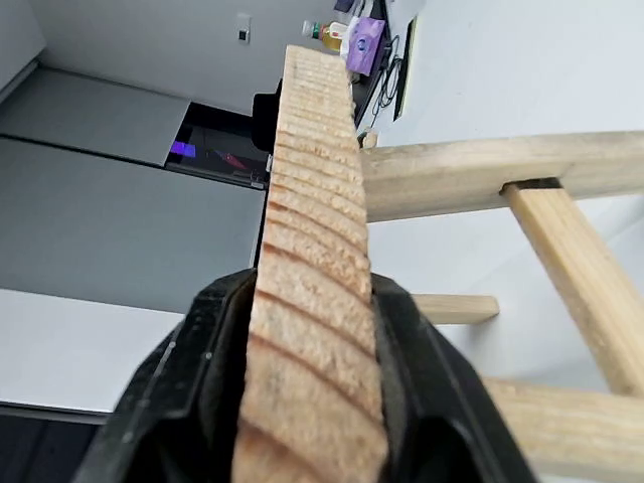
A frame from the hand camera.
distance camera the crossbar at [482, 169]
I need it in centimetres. 11.5 cm
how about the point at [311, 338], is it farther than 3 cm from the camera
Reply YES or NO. YES
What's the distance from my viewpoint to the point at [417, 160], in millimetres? 112 mm
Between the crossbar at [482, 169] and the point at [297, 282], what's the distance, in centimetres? 8.9 cm
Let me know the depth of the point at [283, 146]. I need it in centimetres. 9.9 cm
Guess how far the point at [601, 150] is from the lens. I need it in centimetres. 12.2 cm
